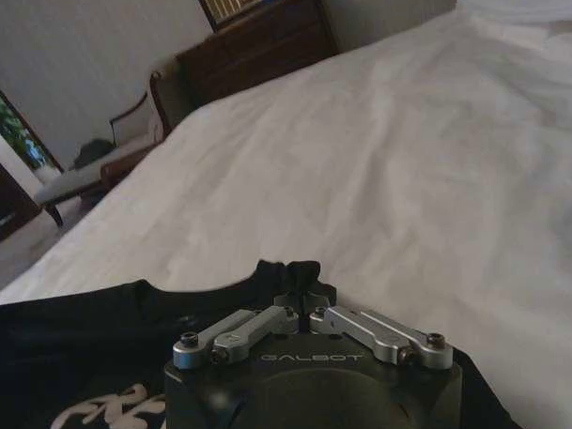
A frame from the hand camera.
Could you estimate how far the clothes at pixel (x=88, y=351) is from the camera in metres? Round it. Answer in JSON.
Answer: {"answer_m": 0.3}
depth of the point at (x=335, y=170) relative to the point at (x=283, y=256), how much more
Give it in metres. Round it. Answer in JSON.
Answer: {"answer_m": 0.1}
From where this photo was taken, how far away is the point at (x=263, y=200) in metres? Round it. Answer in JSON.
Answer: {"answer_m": 0.5}
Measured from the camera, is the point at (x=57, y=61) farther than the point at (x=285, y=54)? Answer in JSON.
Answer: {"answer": true}
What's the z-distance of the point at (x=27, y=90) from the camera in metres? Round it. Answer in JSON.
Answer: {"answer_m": 3.6}
